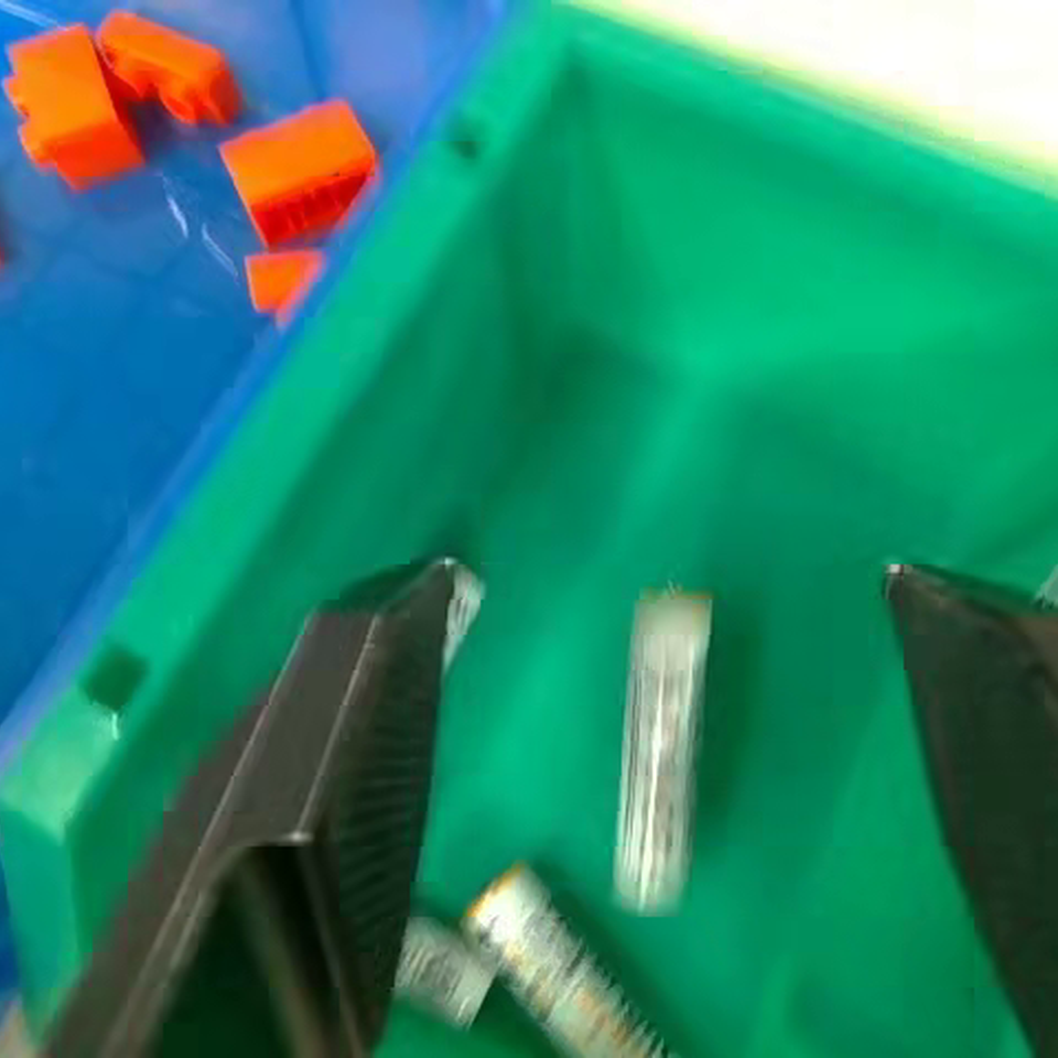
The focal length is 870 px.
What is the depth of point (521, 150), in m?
0.134
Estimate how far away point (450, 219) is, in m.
0.126
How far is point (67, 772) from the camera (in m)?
0.097
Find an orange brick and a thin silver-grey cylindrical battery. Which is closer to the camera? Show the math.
Orange brick: at (298, 170), depth ≈ 20.3 cm
Thin silver-grey cylindrical battery: at (446, 975), depth ≈ 15.3 cm
Comparison: 15.3 < 20.3
Closer to the camera: thin silver-grey cylindrical battery
